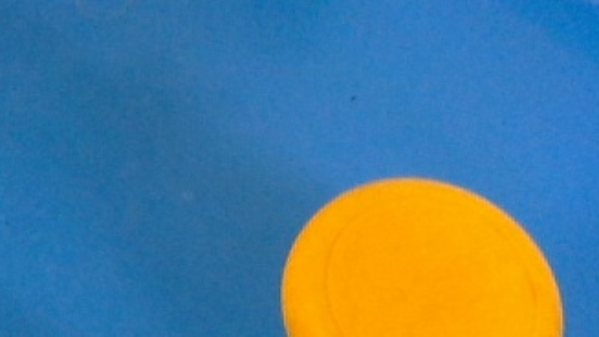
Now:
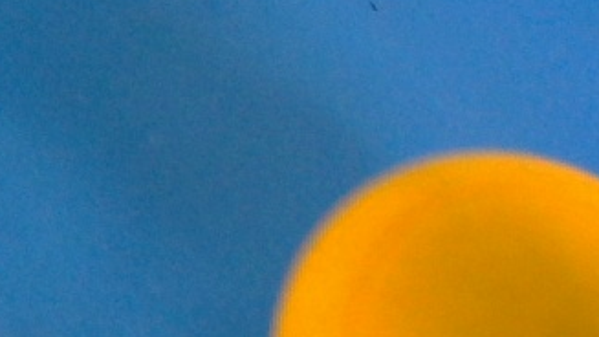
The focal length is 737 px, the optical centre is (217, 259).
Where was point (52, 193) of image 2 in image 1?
[108, 232]
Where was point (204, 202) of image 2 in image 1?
[223, 239]
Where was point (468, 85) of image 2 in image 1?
[425, 154]
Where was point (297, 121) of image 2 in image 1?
[294, 181]
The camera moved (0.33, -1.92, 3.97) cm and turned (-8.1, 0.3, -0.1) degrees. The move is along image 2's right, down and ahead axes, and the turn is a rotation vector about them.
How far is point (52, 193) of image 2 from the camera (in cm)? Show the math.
Same point in image 1: (108, 232)
Lens distortion: small
Corrected for the turn = (108, 232) rotated by (8.1, -0.3, 0.1) degrees = (102, 126)
Shift in y = 126 − 193 = -67 px
Pixels from centre = 126 − 259 = -133 px
Depth = (focal length × move down − pixels from centre × move ahead) / shift = (737 × (-1.92) − (-133) × 3.97) / (-67) = (-1415.04 − (-528.01)) / (-67) = -887.03 / (-67) = 13.2 cm
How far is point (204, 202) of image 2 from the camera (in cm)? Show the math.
Same point in image 1: (223, 239)
Lens distortion: small
Corrected for the turn = (223, 239) rotated by (8.1, -0.3, 0.1) degrees = (219, 134)
Shift in y = 134 − 202 = -68 px
Pixels from centre = 134 − 259 = -125 px
Depth = (focal length × move down − pixels from centre × move ahead) / shift = (737 × (-1.92) − (-125) × 3.97) / (-68) = (-1415.04 − (-496.25)) / (-68) = -918.79 / (-68) = 13.5 cm
